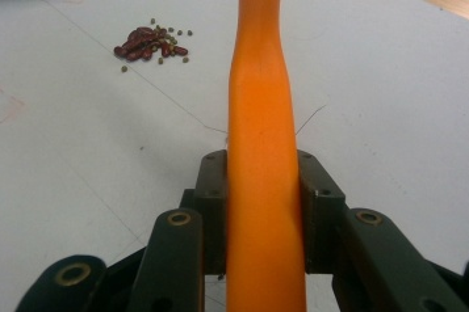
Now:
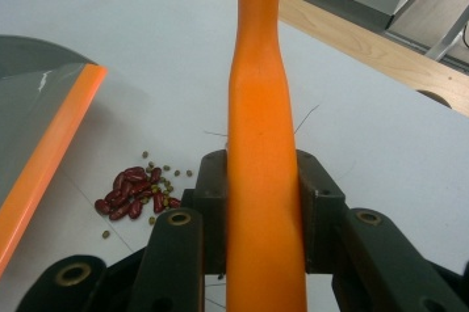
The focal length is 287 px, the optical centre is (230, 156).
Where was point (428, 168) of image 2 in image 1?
[388, 33]
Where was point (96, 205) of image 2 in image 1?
[115, 50]
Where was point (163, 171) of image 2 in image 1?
[168, 31]
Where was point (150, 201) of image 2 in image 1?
[158, 49]
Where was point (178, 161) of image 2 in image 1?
[180, 26]
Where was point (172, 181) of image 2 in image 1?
[176, 38]
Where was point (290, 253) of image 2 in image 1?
moved
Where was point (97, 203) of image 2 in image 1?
[116, 49]
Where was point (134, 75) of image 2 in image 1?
out of view
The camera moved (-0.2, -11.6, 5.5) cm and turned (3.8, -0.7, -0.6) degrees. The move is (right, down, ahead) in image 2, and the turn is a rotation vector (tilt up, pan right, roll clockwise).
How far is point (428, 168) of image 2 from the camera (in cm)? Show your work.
Match in image 1: (388, 33)
Lens distortion: small
Corrected for the turn = (388, 33) rotated by (-3.8, 0.7, 0.6) degrees = (390, 56)
Shift in y = 56 - 168 = -112 px
Pixels from centre = 56 - 156 = -100 px
Depth = (focal length × move down - pixels from centre × move ahead) / shift = (287 × (-11.6) - (-100) × 5.5) / (-112) = (-3329.2 - (-550)) / (-112) = -2779.2 / (-112) = 24.8 cm
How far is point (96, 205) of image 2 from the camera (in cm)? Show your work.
Match in image 1: (115, 50)
Lens distortion: small
Corrected for the turn = (115, 50) rotated by (-3.8, 0.7, 0.6) degrees = (122, 70)
Shift in y = 70 - 205 = -135 px
Pixels from centre = 70 - 156 = -86 px
Depth = (focal length × move down - pixels from centre × move ahead) / shift = (287 × (-11.6) - (-86) × 5.5) / (-135) = (-3329.2 - (-473)) / (-135) = -2856.2 / (-135) = 21.2 cm
